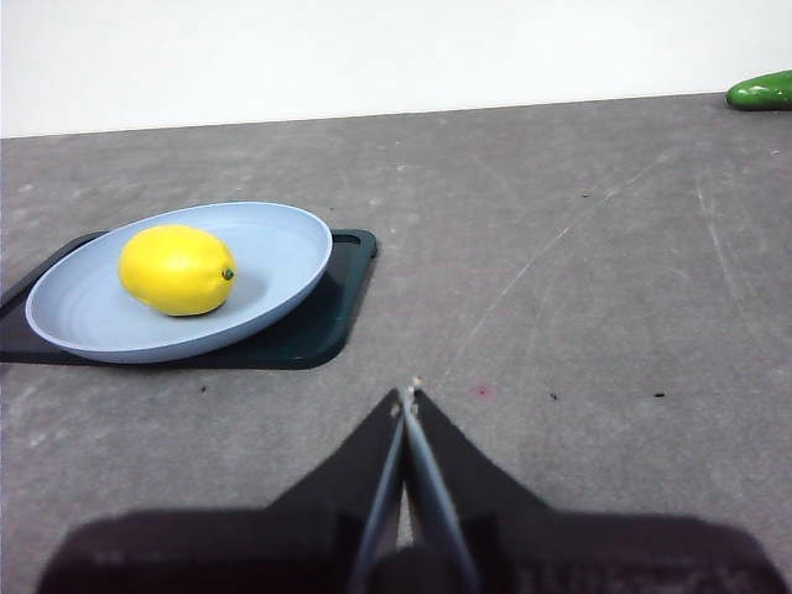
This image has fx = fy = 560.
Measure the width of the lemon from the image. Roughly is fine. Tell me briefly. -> Approximately 7 centimetres.
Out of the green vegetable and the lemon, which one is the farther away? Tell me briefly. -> The green vegetable is farther.
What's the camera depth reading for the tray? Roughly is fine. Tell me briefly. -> 34 centimetres from the camera.
